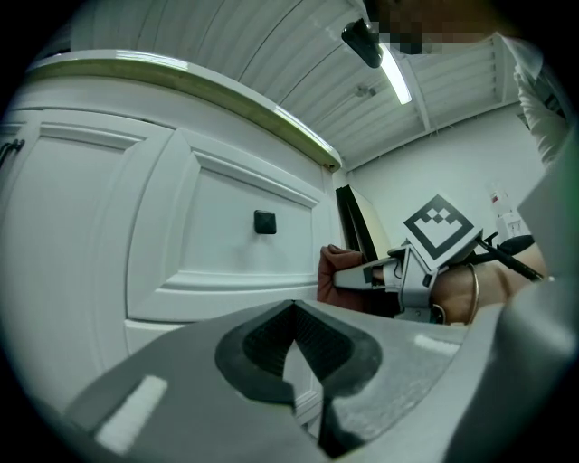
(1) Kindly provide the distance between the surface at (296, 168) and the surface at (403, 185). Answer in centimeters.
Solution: 270.7 centimeters
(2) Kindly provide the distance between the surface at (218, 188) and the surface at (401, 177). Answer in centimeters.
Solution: 294.0 centimeters
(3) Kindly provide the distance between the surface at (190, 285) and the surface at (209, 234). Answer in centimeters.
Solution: 5.7 centimeters
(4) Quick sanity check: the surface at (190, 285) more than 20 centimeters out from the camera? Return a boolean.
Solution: false
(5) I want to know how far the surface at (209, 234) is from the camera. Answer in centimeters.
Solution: 13.8 centimeters
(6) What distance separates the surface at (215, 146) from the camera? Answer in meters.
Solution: 0.152 meters
